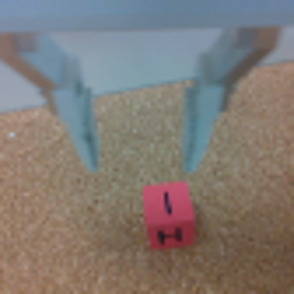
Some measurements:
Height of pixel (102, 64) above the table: 0.015 metres
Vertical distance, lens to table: 0.266 metres
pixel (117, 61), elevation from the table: 0.016 metres
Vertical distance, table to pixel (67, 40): 0.029 metres
